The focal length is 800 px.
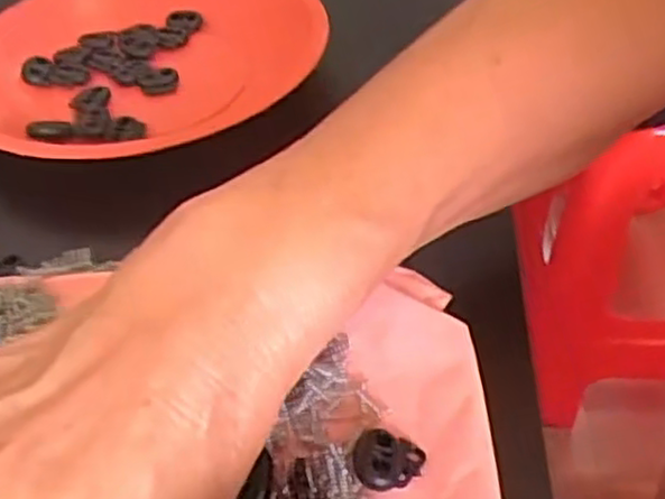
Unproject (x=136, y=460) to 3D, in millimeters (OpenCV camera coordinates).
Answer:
(-44, 48, 180)

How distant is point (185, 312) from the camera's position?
0.20 m

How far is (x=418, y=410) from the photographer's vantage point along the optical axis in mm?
264

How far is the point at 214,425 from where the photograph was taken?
0.19m

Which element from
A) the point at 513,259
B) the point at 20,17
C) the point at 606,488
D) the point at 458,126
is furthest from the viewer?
the point at 606,488

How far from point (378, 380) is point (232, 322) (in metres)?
0.09

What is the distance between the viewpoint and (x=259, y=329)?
7.91 inches

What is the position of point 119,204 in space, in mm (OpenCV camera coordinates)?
(-99, -21, 370)

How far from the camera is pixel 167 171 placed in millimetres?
356

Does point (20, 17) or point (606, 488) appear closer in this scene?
point (20, 17)

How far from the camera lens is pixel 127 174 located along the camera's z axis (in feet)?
1.16

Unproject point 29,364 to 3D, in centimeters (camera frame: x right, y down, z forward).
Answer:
(-7.6, 2.9, 19.9)

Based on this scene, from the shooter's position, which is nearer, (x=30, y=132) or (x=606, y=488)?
(x=30, y=132)

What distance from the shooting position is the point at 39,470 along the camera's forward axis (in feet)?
0.57

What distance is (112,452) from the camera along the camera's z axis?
178mm

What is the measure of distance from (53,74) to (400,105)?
27.0cm

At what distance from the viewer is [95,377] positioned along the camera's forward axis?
0.19 meters

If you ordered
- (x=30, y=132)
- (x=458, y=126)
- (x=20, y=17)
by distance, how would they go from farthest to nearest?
1. (x=20, y=17)
2. (x=30, y=132)
3. (x=458, y=126)

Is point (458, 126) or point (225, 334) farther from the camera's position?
point (458, 126)

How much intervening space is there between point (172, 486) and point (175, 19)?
1.152 feet

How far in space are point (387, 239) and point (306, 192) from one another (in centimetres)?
2.5

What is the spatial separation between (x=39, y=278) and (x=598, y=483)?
884 mm

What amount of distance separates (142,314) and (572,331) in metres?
0.87
